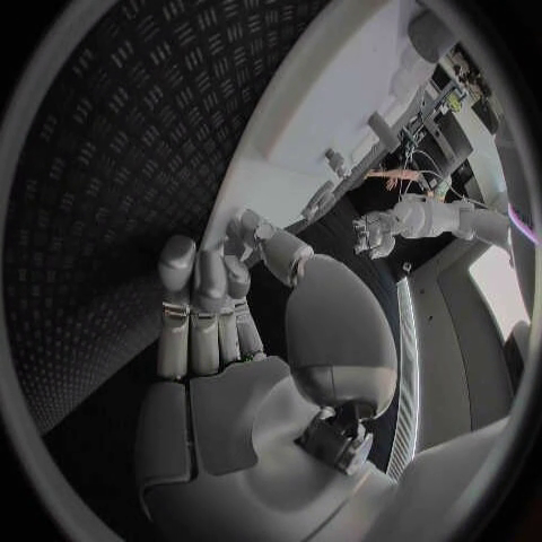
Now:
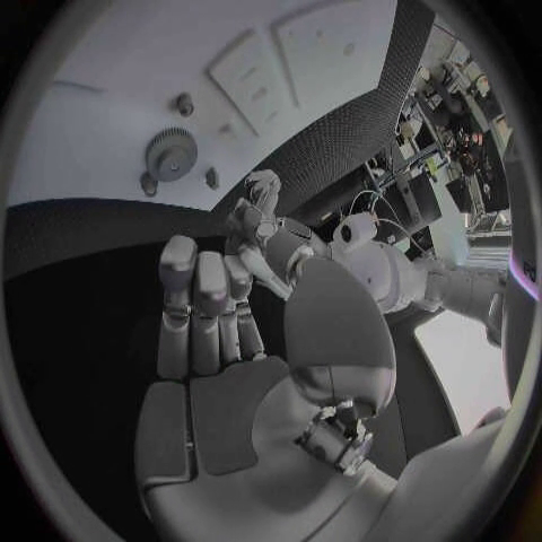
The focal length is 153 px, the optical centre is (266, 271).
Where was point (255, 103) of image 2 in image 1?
[358, 156]
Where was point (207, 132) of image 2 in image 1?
[334, 177]
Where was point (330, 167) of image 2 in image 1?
[378, 150]
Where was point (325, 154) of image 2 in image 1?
[377, 147]
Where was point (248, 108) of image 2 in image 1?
[355, 160]
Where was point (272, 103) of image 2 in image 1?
[364, 151]
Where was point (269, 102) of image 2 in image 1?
[363, 151]
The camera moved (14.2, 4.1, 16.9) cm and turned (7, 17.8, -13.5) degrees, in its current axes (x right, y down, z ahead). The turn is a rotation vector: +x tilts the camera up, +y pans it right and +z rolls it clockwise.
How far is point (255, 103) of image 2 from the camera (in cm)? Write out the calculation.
Match in image 1: (358, 156)
Lens distortion: too large to triangulate
Estimated depth ≈ 13.1 cm
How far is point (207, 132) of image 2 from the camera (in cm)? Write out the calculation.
Match in image 1: (334, 177)
Lens distortion: too large to triangulate
Estimated depth ≈ 14.3 cm
